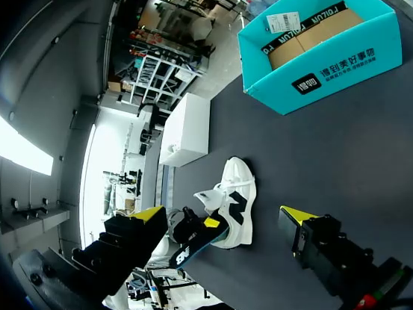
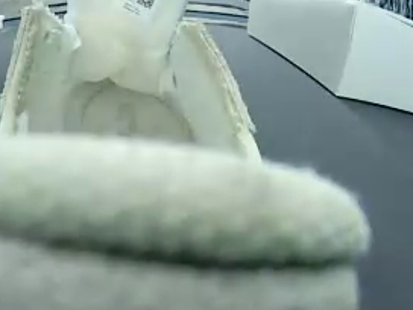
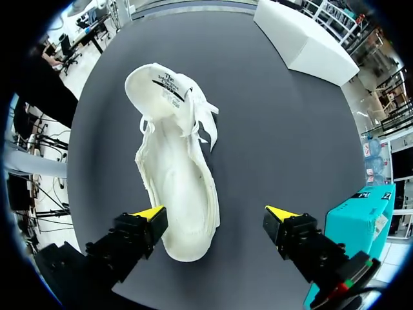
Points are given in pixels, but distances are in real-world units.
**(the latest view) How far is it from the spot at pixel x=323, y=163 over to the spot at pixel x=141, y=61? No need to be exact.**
Measured in 3D, the distance from the spot at pixel x=323, y=163 to the spot at pixel x=141, y=61 is 0.6 metres.

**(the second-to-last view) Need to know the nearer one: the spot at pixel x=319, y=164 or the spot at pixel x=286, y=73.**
Looking at the spot at pixel x=319, y=164 and the spot at pixel x=286, y=73, what sits nearer the lens is the spot at pixel x=319, y=164.

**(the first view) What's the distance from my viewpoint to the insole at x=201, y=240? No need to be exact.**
From where the picture was taken, the insole at x=201, y=240 is about 0.4 metres away.

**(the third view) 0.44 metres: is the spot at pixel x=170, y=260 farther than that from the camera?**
No.

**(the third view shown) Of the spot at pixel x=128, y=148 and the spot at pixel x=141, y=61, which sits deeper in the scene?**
When the spot at pixel x=128, y=148 and the spot at pixel x=141, y=61 are compared by camera distance, the farther is the spot at pixel x=141, y=61.

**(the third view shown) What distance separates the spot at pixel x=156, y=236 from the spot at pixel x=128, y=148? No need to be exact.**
The spot at pixel x=156, y=236 and the spot at pixel x=128, y=148 sit about 0.2 metres from each other.

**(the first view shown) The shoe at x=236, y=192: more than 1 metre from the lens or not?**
No.

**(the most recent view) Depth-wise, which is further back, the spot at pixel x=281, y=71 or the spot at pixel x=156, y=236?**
As for the spot at pixel x=281, y=71 and the spot at pixel x=156, y=236, the farther away is the spot at pixel x=281, y=71.

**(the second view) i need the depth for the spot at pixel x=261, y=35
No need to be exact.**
In camera coordinates, the spot at pixel x=261, y=35 has a depth of 0.7 metres.

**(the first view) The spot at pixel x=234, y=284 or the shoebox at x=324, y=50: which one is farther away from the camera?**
Checking the spot at pixel x=234, y=284 against the shoebox at x=324, y=50, the farther from the camera turns out to be the spot at pixel x=234, y=284.

